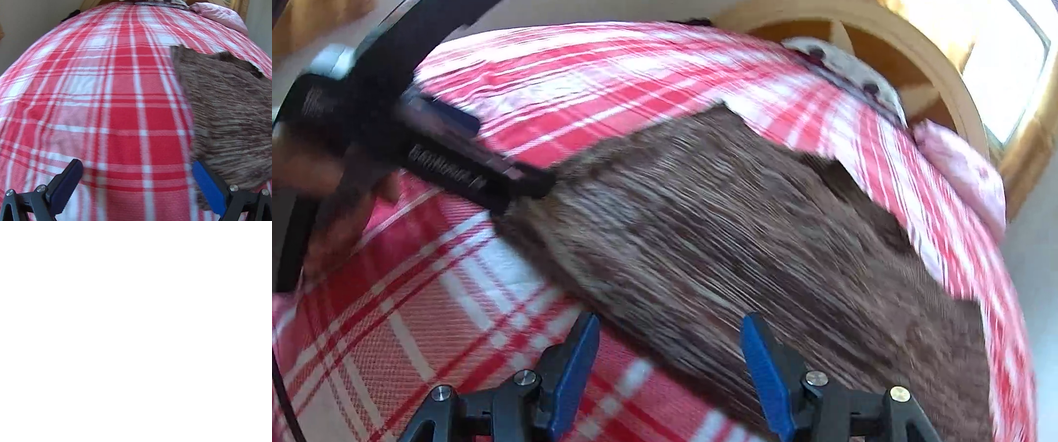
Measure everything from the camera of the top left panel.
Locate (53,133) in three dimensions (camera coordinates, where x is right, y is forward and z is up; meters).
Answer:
(-0.094, 0.128, -0.024)

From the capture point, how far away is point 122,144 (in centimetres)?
12.5

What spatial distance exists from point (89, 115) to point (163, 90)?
3.93 inches

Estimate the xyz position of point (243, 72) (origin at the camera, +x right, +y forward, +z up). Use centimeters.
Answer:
(24.9, 22.0, 9.6)

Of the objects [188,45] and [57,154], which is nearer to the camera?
[57,154]

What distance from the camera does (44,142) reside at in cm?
12.0

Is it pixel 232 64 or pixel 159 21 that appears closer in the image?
pixel 232 64

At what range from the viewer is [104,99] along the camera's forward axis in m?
0.162

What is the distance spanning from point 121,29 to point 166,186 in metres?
0.415

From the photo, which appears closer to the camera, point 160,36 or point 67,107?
point 67,107

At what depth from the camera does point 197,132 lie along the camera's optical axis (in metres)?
0.127

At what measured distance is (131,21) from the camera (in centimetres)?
43.8

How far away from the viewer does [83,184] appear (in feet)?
0.316

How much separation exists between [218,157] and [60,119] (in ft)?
0.603

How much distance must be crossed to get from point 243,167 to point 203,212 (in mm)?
69

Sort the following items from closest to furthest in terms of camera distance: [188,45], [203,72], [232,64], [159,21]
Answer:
[203,72] → [232,64] → [188,45] → [159,21]

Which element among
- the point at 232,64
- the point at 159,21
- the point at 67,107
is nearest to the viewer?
the point at 67,107

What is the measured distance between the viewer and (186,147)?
4.81 inches

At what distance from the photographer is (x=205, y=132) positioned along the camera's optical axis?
0.417 ft

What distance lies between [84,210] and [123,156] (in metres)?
0.063

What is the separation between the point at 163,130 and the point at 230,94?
13.4cm

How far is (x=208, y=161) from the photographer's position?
0.107 m

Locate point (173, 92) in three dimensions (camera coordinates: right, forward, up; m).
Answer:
(0.051, 0.172, 0.025)
